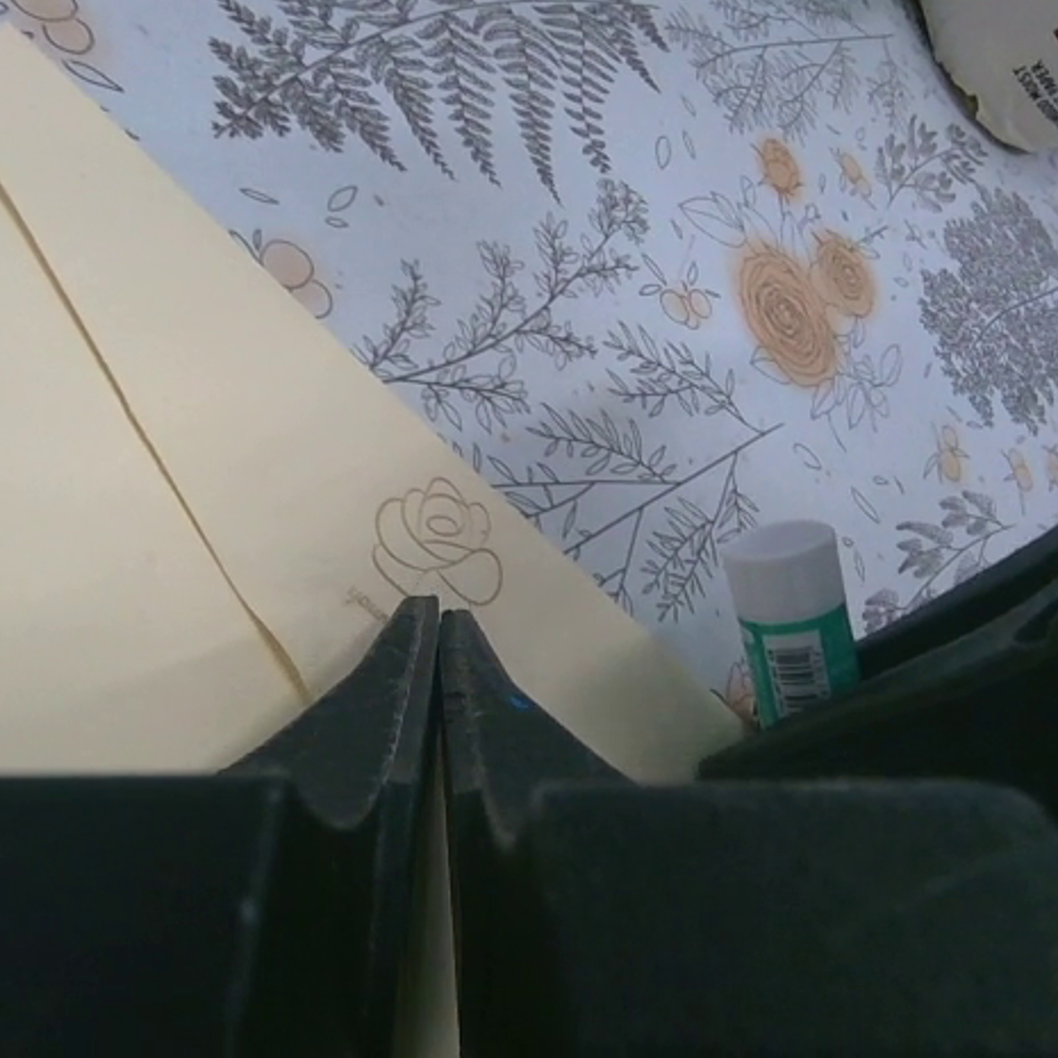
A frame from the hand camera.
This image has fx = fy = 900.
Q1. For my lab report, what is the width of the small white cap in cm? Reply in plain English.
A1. From the image, the width of the small white cap is estimated at 1.8 cm.

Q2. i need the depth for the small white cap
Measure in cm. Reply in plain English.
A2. The camera sees the small white cap at a depth of 15.3 cm.

